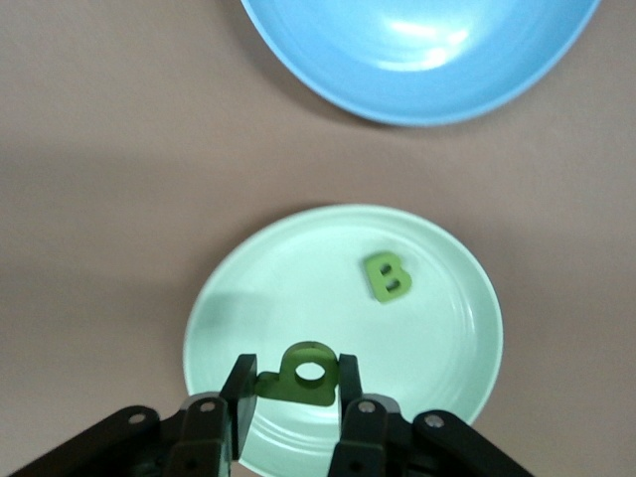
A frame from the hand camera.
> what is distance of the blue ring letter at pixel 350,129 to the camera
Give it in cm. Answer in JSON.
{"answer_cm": null}
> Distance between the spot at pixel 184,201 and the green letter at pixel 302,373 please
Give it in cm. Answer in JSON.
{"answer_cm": 12.3}
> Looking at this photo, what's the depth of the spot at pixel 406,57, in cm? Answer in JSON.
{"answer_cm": 21.2}
